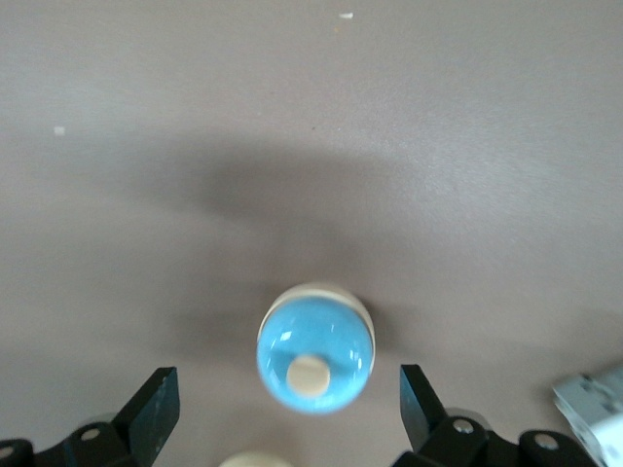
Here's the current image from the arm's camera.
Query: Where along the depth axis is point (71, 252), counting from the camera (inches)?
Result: Estimated at 8.5 in.
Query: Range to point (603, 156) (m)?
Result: I'd say 0.175 m.
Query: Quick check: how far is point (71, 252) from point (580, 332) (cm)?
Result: It comes to 27.9 cm.
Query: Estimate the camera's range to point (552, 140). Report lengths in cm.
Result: 17.7 cm, roughly.
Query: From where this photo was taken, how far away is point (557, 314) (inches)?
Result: Around 7.4 in.
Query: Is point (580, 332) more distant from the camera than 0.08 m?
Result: yes
